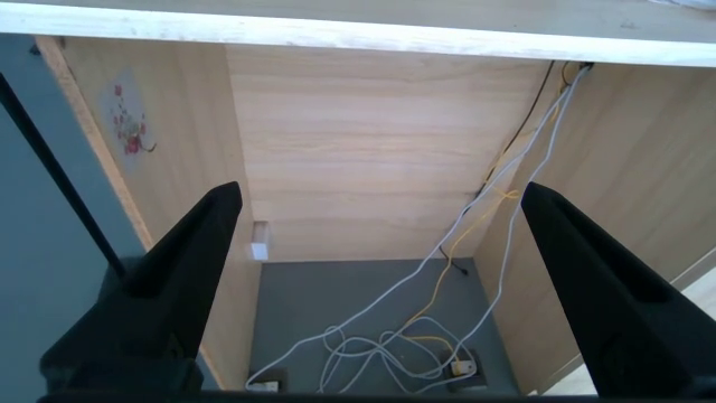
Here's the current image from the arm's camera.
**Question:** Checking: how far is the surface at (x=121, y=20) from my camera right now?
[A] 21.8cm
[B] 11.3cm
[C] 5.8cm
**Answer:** [A]

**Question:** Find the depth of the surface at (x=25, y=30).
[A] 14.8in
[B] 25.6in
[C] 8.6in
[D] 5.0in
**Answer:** [C]

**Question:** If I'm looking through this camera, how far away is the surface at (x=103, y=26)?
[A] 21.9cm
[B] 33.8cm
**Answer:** [A]

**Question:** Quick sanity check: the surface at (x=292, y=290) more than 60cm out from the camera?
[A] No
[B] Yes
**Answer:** [B]

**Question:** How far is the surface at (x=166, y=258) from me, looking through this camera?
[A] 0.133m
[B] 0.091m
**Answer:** [B]

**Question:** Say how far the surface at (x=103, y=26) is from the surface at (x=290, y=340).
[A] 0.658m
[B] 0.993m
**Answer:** [B]

